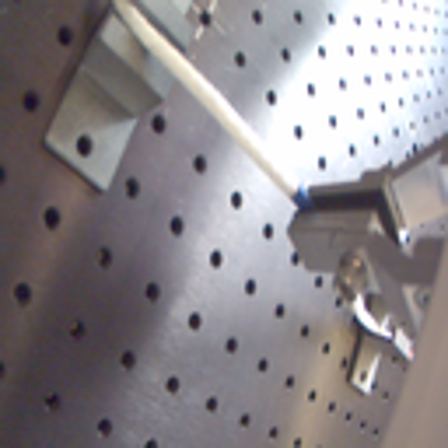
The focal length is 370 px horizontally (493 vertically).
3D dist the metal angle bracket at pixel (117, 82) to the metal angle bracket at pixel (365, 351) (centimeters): 22.0
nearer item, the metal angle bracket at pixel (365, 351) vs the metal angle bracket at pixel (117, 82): metal angle bracket at pixel (117, 82)
